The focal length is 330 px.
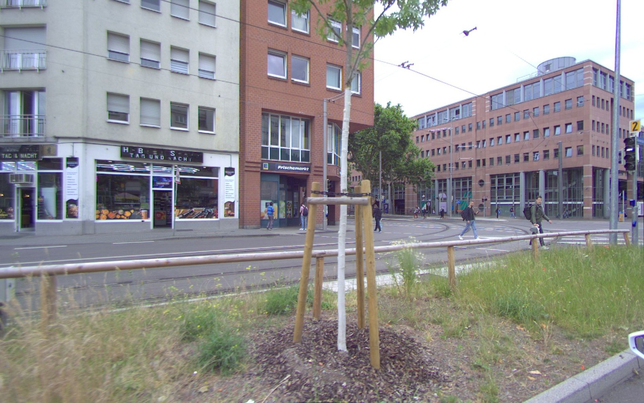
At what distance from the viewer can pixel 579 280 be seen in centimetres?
489

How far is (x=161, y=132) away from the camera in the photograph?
1771 cm

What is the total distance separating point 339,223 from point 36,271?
7.85 meters

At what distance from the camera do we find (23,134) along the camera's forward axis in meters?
15.9

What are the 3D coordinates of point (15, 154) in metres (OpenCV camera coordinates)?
(-14.75, -2.24, 15.77)

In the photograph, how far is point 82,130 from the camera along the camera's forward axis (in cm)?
1590

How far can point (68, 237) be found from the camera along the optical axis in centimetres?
1455

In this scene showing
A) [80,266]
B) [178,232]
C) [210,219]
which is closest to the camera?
[80,266]

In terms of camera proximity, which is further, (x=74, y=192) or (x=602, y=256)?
(x=74, y=192)

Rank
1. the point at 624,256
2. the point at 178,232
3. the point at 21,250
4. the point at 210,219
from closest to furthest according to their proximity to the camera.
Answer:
the point at 624,256 → the point at 21,250 → the point at 178,232 → the point at 210,219

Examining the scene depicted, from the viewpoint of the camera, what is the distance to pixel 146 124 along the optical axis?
56.9 feet

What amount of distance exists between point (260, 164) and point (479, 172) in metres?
47.4

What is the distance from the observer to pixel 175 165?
52.1 feet

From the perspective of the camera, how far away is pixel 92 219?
642 inches

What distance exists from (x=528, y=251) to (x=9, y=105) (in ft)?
75.0

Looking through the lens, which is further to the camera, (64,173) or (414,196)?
(414,196)

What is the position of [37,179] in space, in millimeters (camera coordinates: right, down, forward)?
(-14268, -1169, 16412)

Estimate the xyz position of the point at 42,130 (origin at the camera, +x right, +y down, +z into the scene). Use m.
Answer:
(-13.49, -3.36, 15.78)

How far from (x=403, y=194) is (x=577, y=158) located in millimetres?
33086

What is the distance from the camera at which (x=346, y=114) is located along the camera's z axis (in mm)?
3056

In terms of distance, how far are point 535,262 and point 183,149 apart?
17588mm

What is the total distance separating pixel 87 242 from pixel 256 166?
9974mm

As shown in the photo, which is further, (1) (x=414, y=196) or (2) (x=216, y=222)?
(1) (x=414, y=196)
